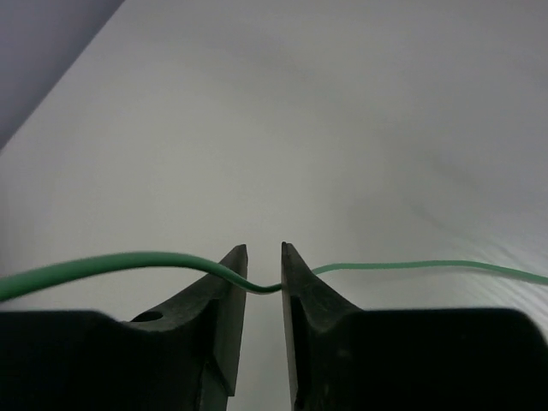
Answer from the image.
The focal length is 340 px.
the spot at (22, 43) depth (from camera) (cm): 49.5
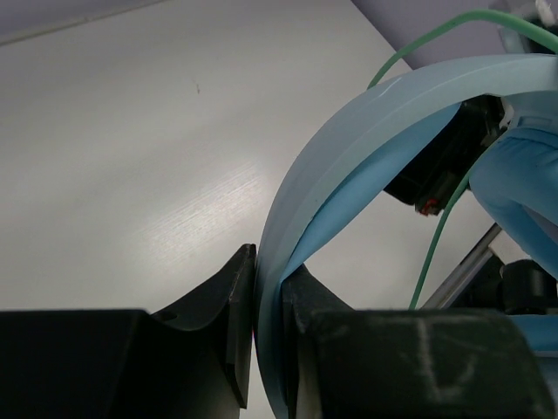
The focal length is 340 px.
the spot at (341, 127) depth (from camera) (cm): 10.8
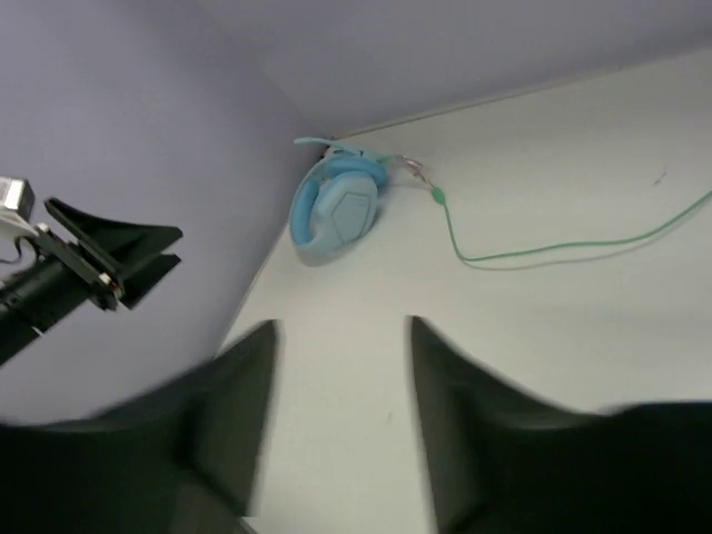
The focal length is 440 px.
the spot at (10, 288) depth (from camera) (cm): 39.2
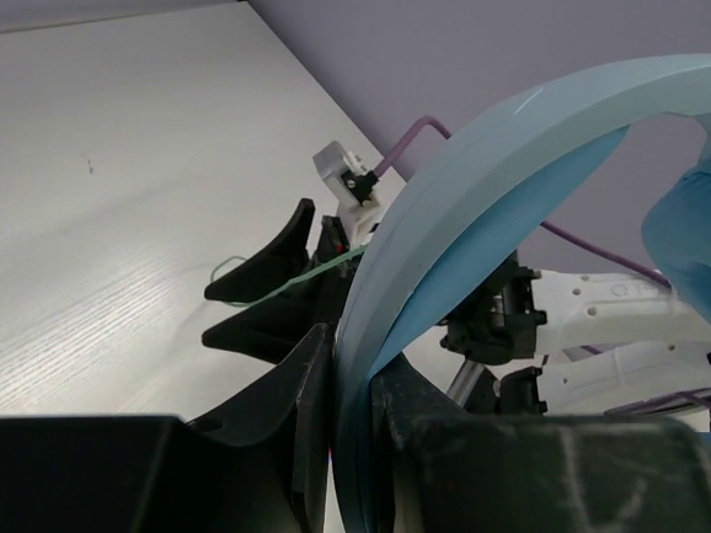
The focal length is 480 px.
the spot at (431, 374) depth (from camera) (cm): 69.1
